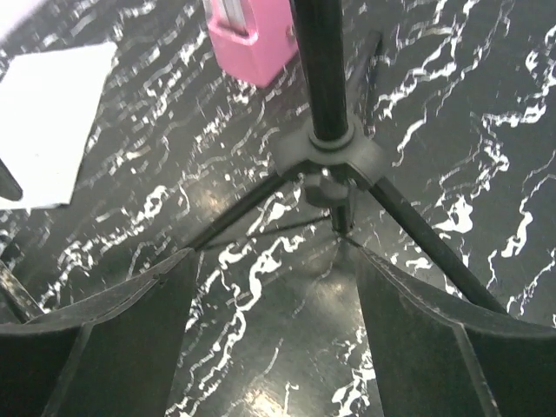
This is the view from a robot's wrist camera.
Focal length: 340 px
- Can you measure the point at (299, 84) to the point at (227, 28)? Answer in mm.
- The distance is about 114 mm.
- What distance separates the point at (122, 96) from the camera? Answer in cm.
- The camera is 51.5 cm from the point at (122, 96).
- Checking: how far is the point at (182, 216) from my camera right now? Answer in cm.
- Looks like 40.9 cm.
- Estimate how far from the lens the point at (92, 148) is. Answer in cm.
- The point at (92, 148) sits about 48.6 cm away.
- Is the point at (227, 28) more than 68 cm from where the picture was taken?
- Nope
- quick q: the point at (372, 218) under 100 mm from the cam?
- Nope
